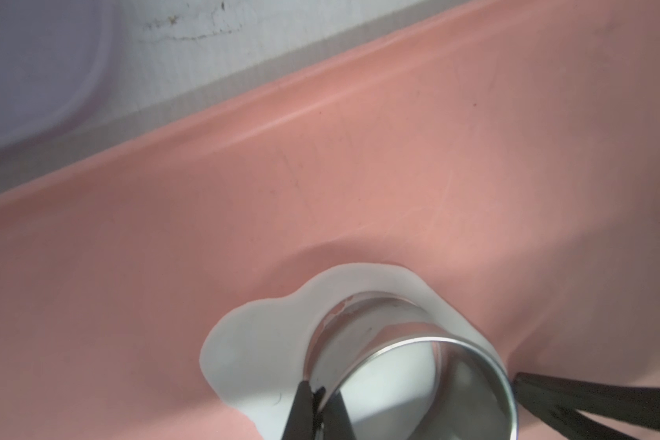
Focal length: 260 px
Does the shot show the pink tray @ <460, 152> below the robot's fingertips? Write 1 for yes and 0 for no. 0
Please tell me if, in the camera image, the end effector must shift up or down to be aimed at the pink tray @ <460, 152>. up
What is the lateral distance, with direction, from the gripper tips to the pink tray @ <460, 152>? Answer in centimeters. right: 7.0 cm
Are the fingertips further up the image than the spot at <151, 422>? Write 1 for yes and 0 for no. 1
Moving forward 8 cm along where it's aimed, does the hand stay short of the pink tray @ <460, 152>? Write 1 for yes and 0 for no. 0
